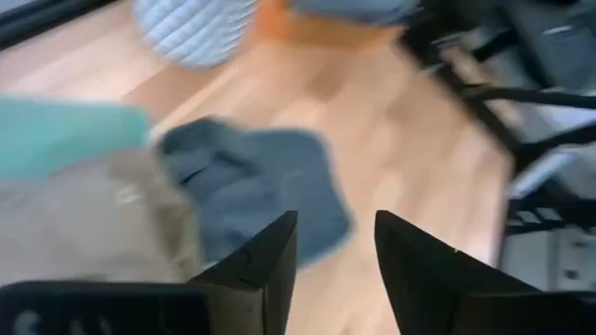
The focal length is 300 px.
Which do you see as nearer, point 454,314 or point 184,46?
point 454,314

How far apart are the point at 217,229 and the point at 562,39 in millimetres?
1269

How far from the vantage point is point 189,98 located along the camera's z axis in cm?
37.9

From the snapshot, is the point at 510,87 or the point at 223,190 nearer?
the point at 223,190

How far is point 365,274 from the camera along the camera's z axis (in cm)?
41.9

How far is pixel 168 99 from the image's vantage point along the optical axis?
0.365 meters

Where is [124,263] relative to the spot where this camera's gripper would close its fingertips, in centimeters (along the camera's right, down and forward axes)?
(-12.5, 4.2, 8.6)

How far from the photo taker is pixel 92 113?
286 millimetres

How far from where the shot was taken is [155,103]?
356 mm

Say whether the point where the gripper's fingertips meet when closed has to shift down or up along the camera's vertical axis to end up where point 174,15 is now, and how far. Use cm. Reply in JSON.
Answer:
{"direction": "up", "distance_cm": 18.6}

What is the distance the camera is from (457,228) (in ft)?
1.794

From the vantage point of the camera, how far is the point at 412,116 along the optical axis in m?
0.590

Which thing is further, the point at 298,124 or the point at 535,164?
the point at 535,164

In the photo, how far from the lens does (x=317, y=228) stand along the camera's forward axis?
382mm

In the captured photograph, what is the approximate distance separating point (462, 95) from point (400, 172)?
304 millimetres

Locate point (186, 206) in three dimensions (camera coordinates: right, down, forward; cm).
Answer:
(-9.3, 2.9, 24.7)

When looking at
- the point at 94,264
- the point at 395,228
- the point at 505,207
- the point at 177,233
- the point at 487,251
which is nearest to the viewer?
the point at 395,228

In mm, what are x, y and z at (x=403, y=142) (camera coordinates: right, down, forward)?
(188, -51, 552)

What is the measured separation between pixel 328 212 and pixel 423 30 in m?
0.472

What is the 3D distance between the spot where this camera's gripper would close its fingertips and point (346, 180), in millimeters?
354

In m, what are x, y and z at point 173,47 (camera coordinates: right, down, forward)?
(-0.155, -0.149, 0.365)

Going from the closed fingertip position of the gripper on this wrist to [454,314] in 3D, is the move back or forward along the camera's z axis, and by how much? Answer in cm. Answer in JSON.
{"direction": "back", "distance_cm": 4.9}

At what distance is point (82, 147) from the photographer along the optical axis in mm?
284

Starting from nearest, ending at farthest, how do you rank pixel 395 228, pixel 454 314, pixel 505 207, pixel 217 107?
pixel 454 314, pixel 395 228, pixel 217 107, pixel 505 207

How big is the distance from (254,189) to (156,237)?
0.151 m

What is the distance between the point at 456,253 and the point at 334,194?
1.151ft

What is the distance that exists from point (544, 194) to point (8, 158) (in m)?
0.996
